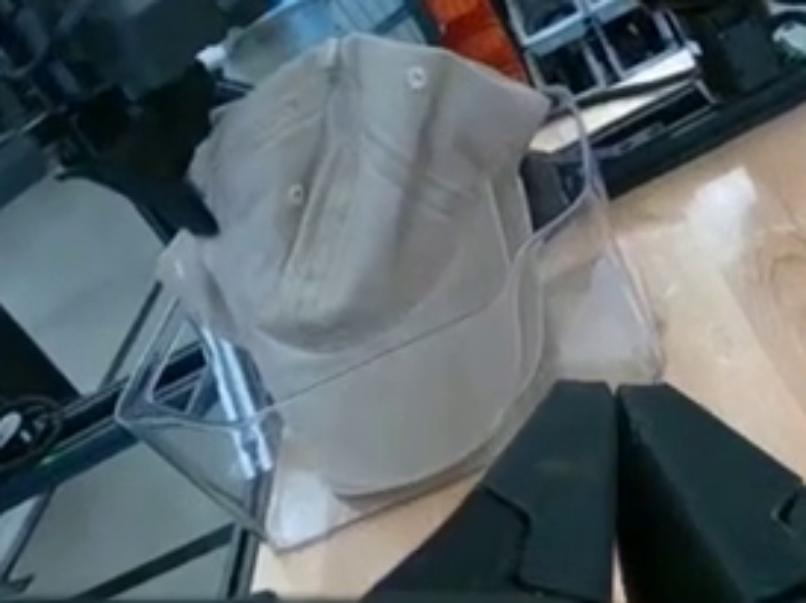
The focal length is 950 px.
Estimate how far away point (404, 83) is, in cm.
39.2
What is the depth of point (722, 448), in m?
0.082
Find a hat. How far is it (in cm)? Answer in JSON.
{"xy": [357, 280], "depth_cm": 39.8}
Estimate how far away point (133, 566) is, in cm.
229.8
